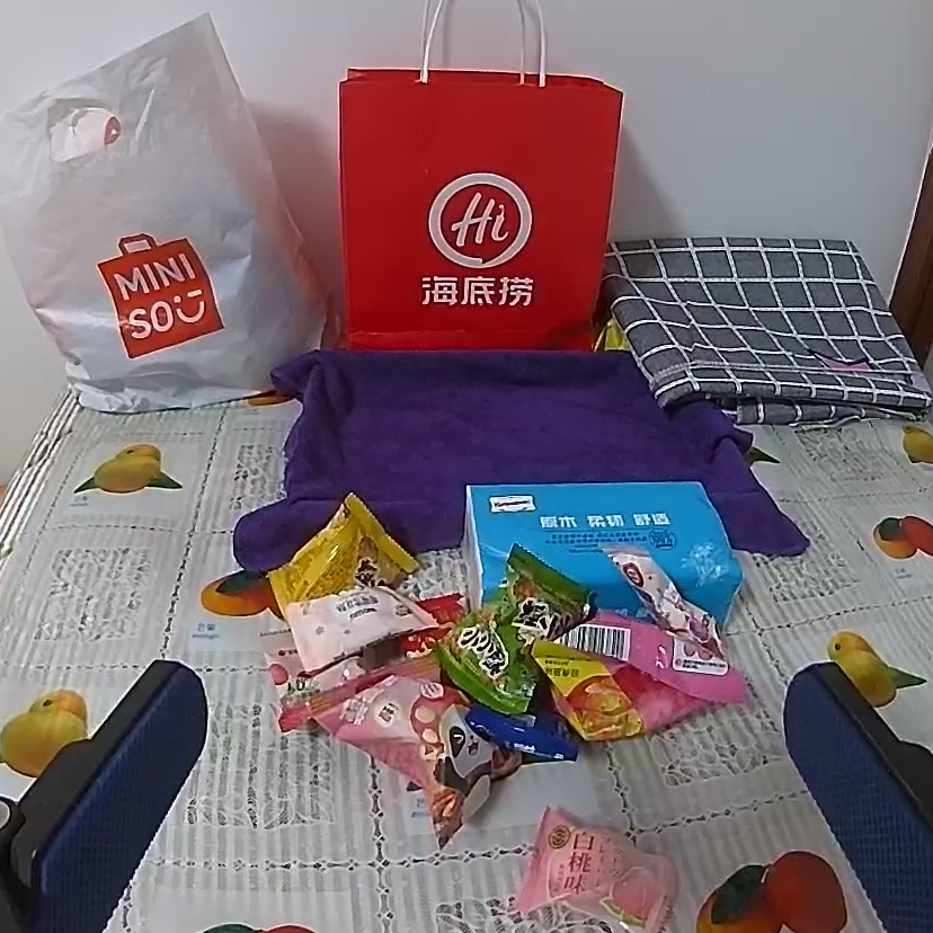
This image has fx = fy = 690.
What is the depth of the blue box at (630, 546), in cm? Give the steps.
Real size ≈ 15.7 cm
Edges: (466, 536), (732, 553)
Size in the image = √((732 − 466)² + (553 − 536)²) = 267 px
Distance from the camera = focal length × real size ÷ size in the image = 690 × 15.7 ÷ 267 = 40.6 cm
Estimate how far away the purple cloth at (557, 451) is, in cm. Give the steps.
Real size ≈ 34.8 cm
Edges: (286, 459), (746, 446)
Size in the image = √((746 − 286)² + (459 − 446)²) = 460 px
Distance from the camera = focal length × real size ÷ size in the image = 690 × 34.8 ÷ 460 = 52.2 cm
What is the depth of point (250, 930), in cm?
24.7
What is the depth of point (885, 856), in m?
0.070
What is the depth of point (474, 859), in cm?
29.0
